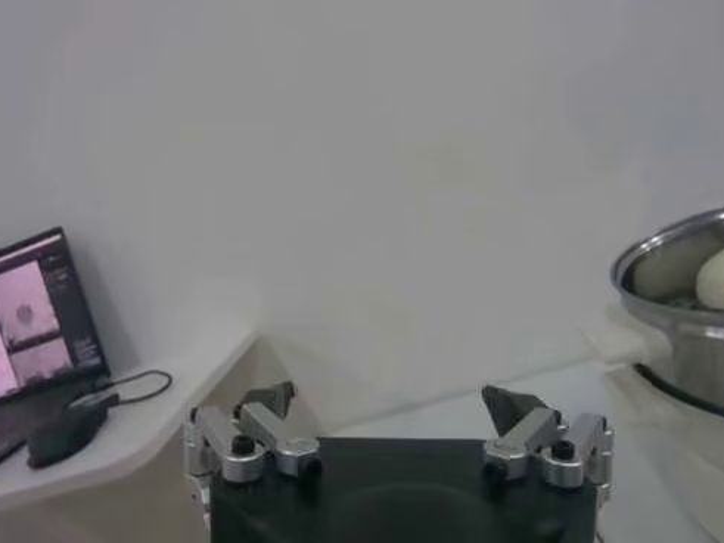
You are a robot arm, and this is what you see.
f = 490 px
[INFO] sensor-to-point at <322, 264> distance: 74 cm
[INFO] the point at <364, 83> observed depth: 67 cm
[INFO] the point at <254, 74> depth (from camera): 69 cm
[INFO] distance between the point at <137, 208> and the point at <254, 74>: 27 cm
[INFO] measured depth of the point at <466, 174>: 68 cm
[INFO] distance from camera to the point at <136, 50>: 70 cm
